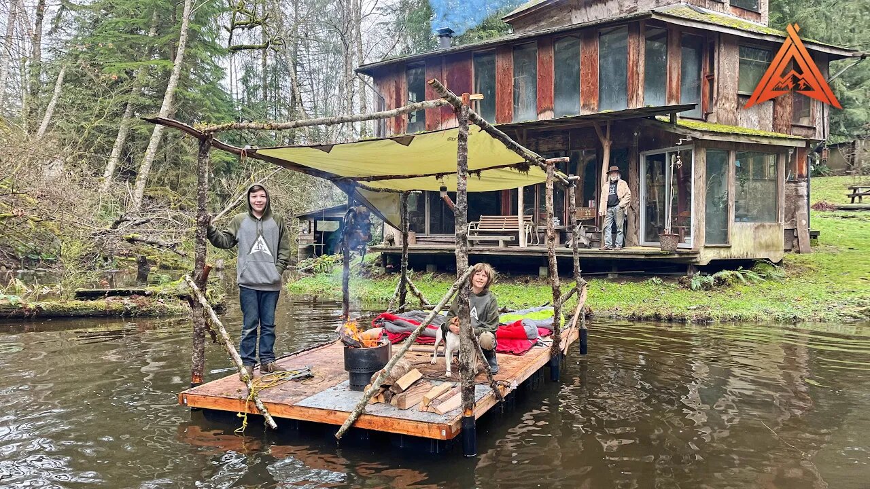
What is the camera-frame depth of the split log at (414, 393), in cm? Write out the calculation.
Edge pixels: (393, 406), (434, 384)
Actual size across the line of sight ≈ 42.4 cm
Size in the image = √((434 − 393)² + (406 − 384)²) = 47 px
Focal length ≈ 550 px
Depth = focal length × actual size / size in the image = 550 × 42.4 / 47 = 496.2 cm
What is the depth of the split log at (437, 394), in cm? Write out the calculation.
Edge pixels: (418, 409), (450, 382)
Actual size across the line of sight ≈ 38.9 cm
Size in the image = √((450 − 418)² + (409 − 382)²) = 42 px
Depth = focal length × actual size / size in the image = 550 × 38.9 / 42 = 509.4 cm
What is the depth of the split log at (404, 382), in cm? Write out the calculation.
Edge pixels: (392, 391), (419, 371)
Actual size across the line of sight ≈ 31.5 cm
Size in the image = √((419 − 392)² + (391 − 371)²) = 34 px
Depth = focal length × actual size / size in the image = 550 × 31.5 / 34 = 509.6 cm
